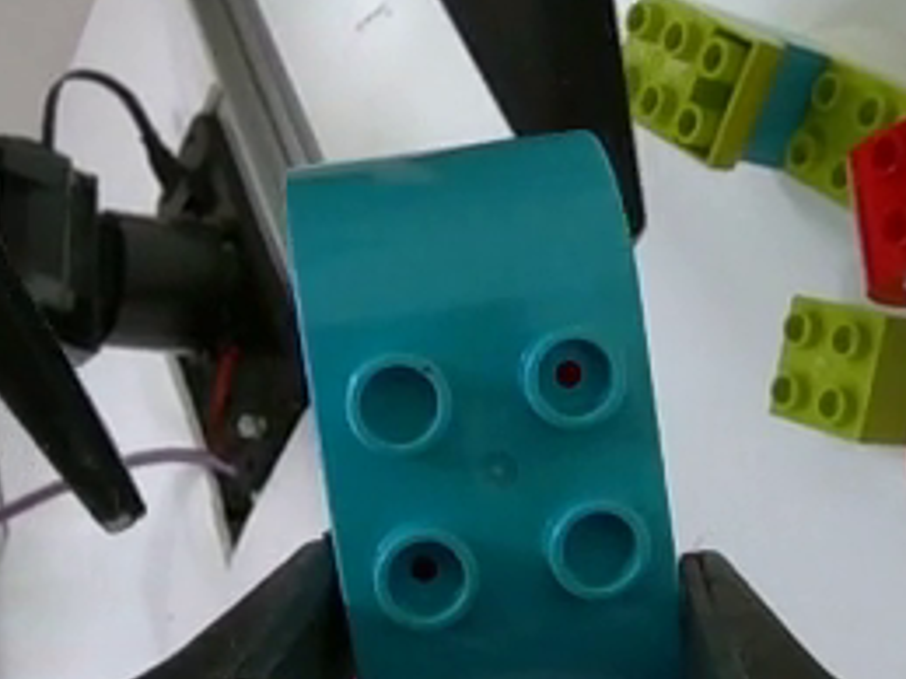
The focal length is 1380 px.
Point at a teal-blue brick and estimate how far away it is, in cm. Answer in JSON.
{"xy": [463, 278], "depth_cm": 12.8}
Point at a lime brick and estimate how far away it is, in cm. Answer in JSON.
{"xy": [855, 365], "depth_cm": 33.1}
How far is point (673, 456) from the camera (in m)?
0.408
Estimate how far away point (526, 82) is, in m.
0.177
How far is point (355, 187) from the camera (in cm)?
13.3
